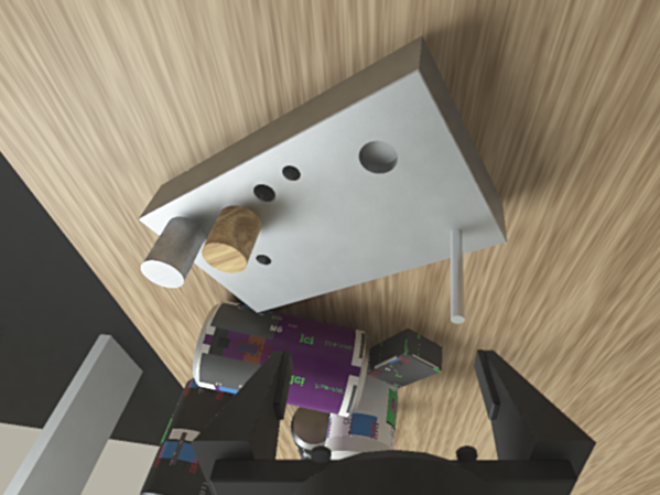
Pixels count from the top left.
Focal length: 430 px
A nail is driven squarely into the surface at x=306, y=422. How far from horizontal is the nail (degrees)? about 0°
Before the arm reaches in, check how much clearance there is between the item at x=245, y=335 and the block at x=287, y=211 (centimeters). about 1.8 cm
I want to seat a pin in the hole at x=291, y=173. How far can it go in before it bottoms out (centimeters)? about 0.9 cm
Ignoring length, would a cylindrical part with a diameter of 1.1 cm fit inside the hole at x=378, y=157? yep
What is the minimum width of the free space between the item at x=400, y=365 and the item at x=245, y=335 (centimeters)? about 0.4 cm
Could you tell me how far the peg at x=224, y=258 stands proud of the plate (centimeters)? about 2.6 cm
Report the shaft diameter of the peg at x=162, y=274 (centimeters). about 2.2 cm
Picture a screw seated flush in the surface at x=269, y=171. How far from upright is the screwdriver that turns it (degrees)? about 0°
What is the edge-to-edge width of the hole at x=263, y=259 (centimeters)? about 0.9 cm
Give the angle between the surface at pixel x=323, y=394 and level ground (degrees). about 29°
